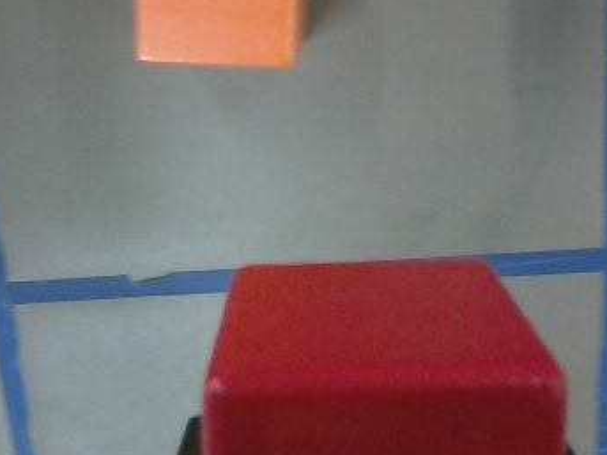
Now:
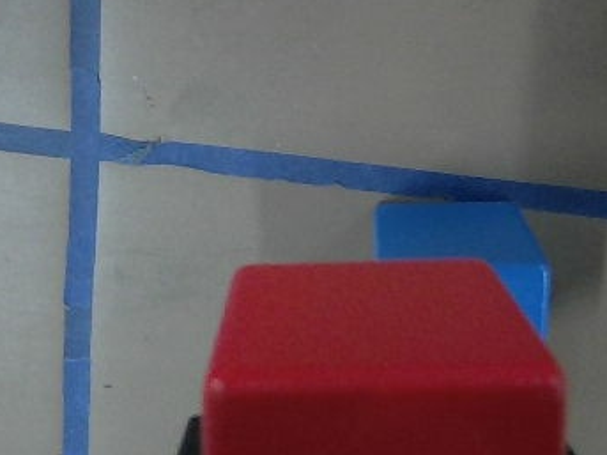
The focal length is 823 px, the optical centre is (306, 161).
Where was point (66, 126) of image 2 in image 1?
[600, 244]
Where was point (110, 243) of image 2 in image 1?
out of view
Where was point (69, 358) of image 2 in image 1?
[601, 447]
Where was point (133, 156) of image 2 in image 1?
out of view
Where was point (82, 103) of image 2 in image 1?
out of view
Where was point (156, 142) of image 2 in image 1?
out of view
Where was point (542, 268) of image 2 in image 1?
out of view
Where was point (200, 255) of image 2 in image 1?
out of view
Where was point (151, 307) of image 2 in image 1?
out of view
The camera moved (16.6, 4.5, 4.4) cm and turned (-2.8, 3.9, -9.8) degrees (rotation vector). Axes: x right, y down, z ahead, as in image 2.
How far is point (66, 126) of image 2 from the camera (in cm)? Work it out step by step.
Same point in image 1: (600, 244)
Lens distortion: small
Corrected for the turn = (600, 244) rotated by (2.8, -3.9, 9.8) degrees = (523, 245)
Parallax in x = 523 − 66 = 457 px
Pixels from centre = 523 − 306 = 217 px
Depth = (focal length × move right − pixels from centre × move ahead) / parallax = (823 × 16.6 − 217 × 4.4) / 457 = (13661.8 − 954.8) / 457 = 12707 / 457 = 27.8 cm
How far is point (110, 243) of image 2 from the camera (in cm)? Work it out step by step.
Same point in image 1: out of view, so can't triangulate
Depth ≈ 29.1 cm
